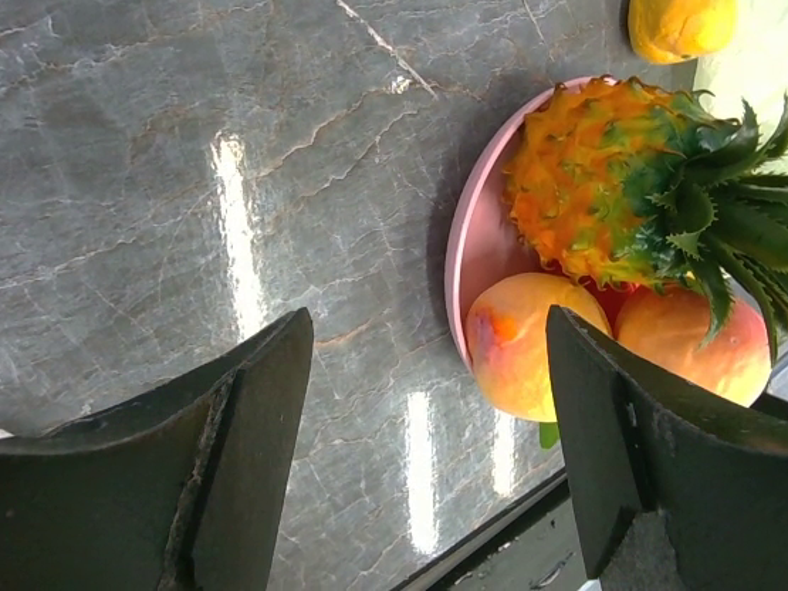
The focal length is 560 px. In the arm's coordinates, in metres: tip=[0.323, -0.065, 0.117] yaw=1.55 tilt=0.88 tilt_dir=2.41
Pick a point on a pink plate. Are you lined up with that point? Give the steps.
Pink plate: at (487, 253)
Going straight down, the gripper lands at: (267, 244)
Error right in the picture ~ 0.125 m
Error up in the picture ~ -0.025 m
Picture right, in the arm's axes = (cos(yaw), sin(yaw)) = (cos(1.55), sin(1.55)) = (0.021, 1.000)
Picture up, in the arm's axes = (-sin(yaw), cos(yaw)) = (-1.000, 0.021)
Move = error right * picture right + error up * picture up = 0.125 * (0.021, 1.000) + (-0.025) * (-1.000, 0.021) = (0.028, 0.124) m
New position = tip + move = (0.323, -0.065) + (0.028, 0.124) = (0.351, 0.059) m
Length of the move = sqrt(0.028**2 + 0.124**2) = 0.127 m
Lined up (within 0.02 m)? 0.127 >= 0.02, so no
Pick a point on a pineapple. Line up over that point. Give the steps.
Pineapple: at (632, 186)
Going straight down, the gripper lands at: (267, 244)
Error right in the picture ~ 0.116 m
Error up in the picture ~ 0.023 m
Picture right, in the arm's axes = (cos(yaw), sin(yaw)) = (cos(1.55), sin(1.55)) = (0.021, 1.000)
Picture up, in the arm's axes = (-sin(yaw), cos(yaw)) = (-1.000, 0.021)
Move = error right * picture right + error up * picture up = 0.116 * (0.021, 1.000) + 0.023 * (-1.000, 0.021) = (-0.021, 0.116) m
New position = tip + move = (0.323, -0.065) + (-0.021, 0.116) = (0.302, 0.051) m
Length of the move = sqrt((-0.021)**2 + 0.116**2) = 0.118 m
Lined up already (within 0.02 m)? 0.118 >= 0.02, so no
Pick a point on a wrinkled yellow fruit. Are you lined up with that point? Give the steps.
Wrinkled yellow fruit: at (683, 9)
Going straight down, the gripper lands at: (267, 244)
Error right in the picture ~ 0.244 m
Error up in the picture ~ 0.109 m
Picture right, in the arm's axes = (cos(yaw), sin(yaw)) = (cos(1.55), sin(1.55)) = (0.021, 1.000)
Picture up, in the arm's axes = (-sin(yaw), cos(yaw)) = (-1.000, 0.021)
Move = error right * picture right + error up * picture up = 0.244 * (0.021, 1.000) + 0.109 * (-1.000, 0.021) = (-0.104, 0.246) m
New position = tip + move = (0.323, -0.065) + (-0.104, 0.246) = (0.219, 0.181) m
Length of the move = sqrt((-0.104)**2 + 0.246**2) = 0.267 m
Lined up (within 0.02 m)? 0.267 >= 0.02, so no
